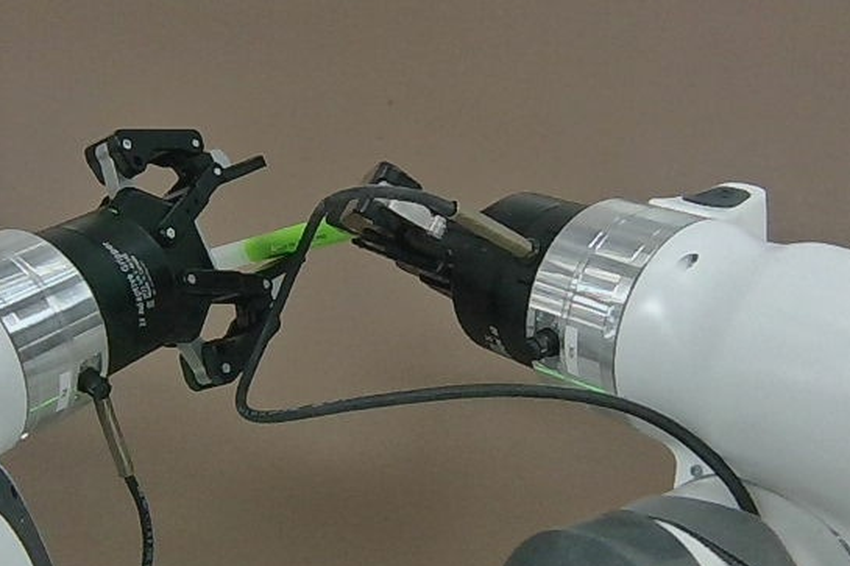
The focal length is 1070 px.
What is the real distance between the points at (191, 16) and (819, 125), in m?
0.545
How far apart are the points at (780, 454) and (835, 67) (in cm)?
67.5
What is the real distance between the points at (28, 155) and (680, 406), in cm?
67.6
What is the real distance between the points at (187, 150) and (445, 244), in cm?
17.1
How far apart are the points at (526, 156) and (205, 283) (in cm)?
42.3
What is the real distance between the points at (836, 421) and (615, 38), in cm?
65.2
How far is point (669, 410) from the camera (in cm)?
38.8
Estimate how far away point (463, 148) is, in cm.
89.9
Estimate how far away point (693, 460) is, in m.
0.408
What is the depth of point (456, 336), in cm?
88.1
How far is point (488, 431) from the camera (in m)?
0.865
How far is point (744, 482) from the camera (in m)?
0.370
